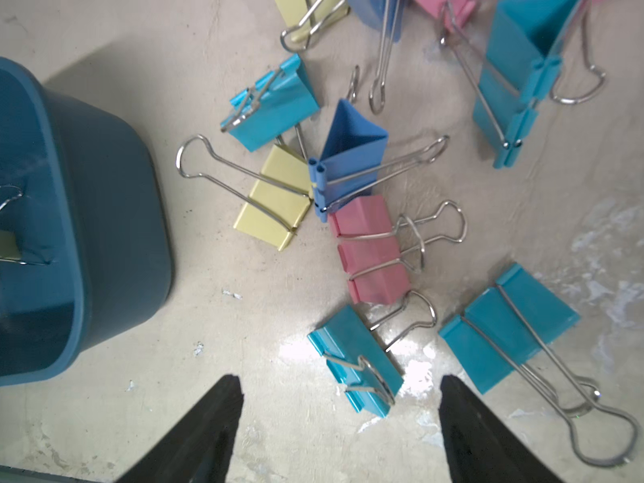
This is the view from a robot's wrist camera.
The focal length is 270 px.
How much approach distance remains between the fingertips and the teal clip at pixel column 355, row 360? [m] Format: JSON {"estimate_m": 0.037}
